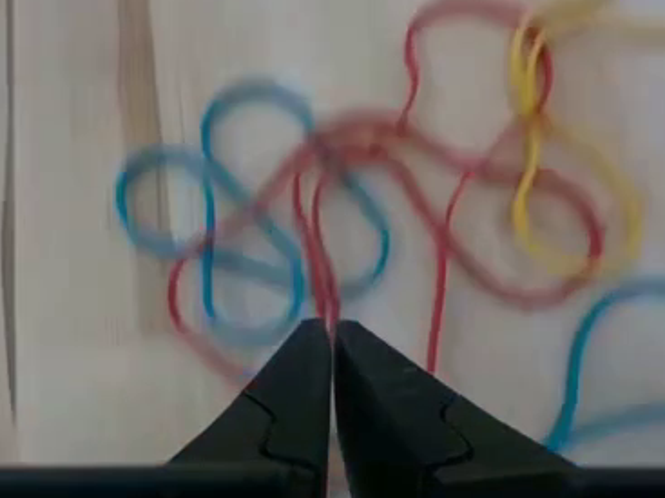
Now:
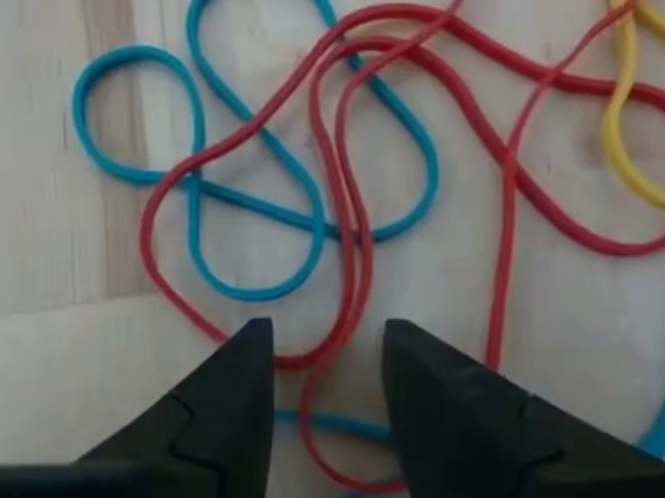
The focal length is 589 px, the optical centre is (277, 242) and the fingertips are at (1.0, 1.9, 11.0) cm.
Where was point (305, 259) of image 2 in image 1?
[289, 307]
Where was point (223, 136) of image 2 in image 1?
[228, 216]
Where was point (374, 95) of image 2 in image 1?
[341, 182]
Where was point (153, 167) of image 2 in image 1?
[175, 239]
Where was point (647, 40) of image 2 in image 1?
[549, 142]
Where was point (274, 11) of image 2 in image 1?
[266, 119]
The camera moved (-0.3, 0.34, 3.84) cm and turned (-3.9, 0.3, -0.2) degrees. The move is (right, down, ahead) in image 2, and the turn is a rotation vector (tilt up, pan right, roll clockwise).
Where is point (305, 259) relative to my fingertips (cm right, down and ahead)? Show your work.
In image 1: (289, 307)
Lens distortion: small
Corrected for the turn = (289, 307) rotated by (3.9, -0.3, 0.2) degrees = (286, 267)
Parallax in x = 286 - 305 = -19 px
Pixels from centre = 286 - 277 = 9 px
Depth = (focal length * move right - pixels from centre * move ahead) / parallax = (589 * (-0.3) - 9 * 3.84) / (-19) = (-176.7 - 34.56) / (-19) = -211.26 / (-19) = 11.1 cm
Right of the camera = (x - centre x) * depth / focal length = (305 - 277) * 11.1 / 589 = 0.5 cm
Down from the camera = (y - centre y) * depth / focal length = (259 - 242) * 11.1 / 589 = 0.3 cm
From the fingertips = (right, down, depth) - fingertips = (0.5, 0.3, 11.1) - (1.0, 1.9, 11.0) = (-0.5, -1.6, 0.1) cm
Between the fingers? maybe
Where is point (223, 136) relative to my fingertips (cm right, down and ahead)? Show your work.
In image 1: (228, 216)
Lens distortion: small
Corrected for the turn = (228, 216) rotated by (3.9, -0.3, 0.2) degrees = (225, 175)
Parallax in y = 175 - 136 = 39 px
Pixels from centre = 175 - 242 = -67 px
Depth = (focal length * move down - pixels from centre * move ahead) / parallax = (589 * 0.34 - (-67) * 3.84) / 39 = (200.26 - (-257.28)) / 39 = 457.54 / 39 = 11.7 cm
Right of the camera = (x - centre x) * depth / focal length = (223 - 277) * 11.7 / 589 = -1.1 cm
Down from the camera = (y - centre y) * depth / focal length = (136 - 242) * 11.7 / 589 = -2.1 cm
From the fingertips = (right, down, depth) - fingertips = (-1.1, -2.1, 11.7) - (1.0, 1.9, 11.0) = (-2.1, -4.0, 0.7) cm
Between the fingers? no
